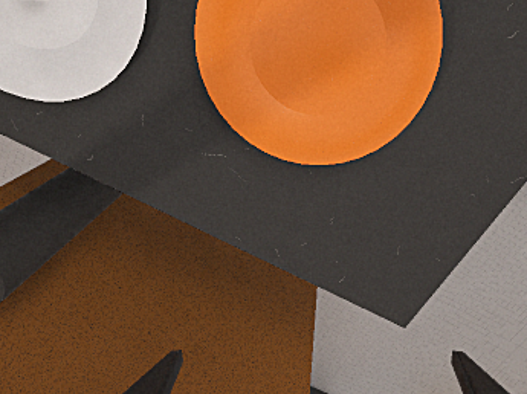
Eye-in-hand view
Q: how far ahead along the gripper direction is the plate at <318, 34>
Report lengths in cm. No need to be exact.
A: 31cm.
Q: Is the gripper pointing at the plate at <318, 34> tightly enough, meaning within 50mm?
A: No.
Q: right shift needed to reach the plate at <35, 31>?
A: No.
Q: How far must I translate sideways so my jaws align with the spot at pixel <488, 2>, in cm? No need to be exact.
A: 14cm to the right.
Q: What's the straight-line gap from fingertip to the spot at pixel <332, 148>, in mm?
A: 303mm.
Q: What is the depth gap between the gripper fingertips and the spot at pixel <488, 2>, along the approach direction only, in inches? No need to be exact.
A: 12in.
